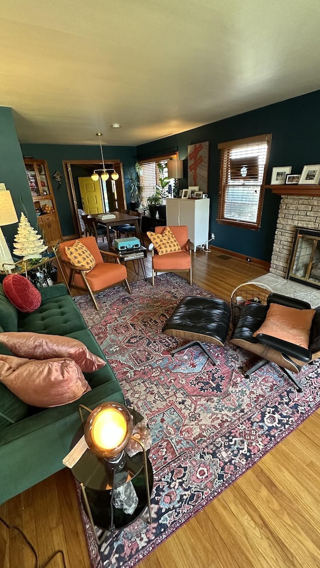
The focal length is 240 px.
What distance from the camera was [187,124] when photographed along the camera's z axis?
4676 millimetres

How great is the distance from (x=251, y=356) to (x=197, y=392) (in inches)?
25.9

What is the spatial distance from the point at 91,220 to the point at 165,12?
4103 millimetres

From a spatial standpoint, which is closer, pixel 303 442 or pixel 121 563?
pixel 121 563

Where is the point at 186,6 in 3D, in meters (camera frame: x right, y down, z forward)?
(0.16, -1.62, 1.39)

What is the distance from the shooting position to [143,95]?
9.44 feet

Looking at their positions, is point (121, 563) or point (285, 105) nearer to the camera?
point (121, 563)

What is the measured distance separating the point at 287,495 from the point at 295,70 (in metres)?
3.46

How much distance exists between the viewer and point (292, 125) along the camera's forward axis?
11.2 ft

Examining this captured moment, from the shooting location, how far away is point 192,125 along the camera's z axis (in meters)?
4.80

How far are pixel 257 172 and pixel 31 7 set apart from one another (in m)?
3.65

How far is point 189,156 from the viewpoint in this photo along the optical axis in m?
5.41

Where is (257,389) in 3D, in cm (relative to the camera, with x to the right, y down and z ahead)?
(75, 81, 187)

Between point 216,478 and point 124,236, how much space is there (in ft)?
18.7

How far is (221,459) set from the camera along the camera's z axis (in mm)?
1422

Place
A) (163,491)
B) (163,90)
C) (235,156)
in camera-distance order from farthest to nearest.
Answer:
(235,156) > (163,90) > (163,491)

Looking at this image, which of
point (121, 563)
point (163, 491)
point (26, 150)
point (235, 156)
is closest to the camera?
point (121, 563)

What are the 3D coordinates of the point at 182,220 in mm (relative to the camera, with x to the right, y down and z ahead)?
(490, -1412, 5312)

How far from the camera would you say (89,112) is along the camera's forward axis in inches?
139

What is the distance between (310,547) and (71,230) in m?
7.40

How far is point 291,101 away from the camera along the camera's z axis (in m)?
3.33

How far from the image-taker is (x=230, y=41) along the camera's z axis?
179cm

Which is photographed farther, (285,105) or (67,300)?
(285,105)
